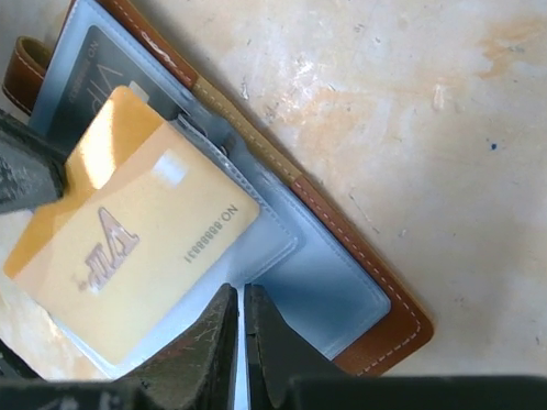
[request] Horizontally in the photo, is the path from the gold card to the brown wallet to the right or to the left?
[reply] right
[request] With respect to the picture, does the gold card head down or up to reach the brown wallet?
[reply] down
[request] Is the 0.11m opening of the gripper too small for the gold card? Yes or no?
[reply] No.
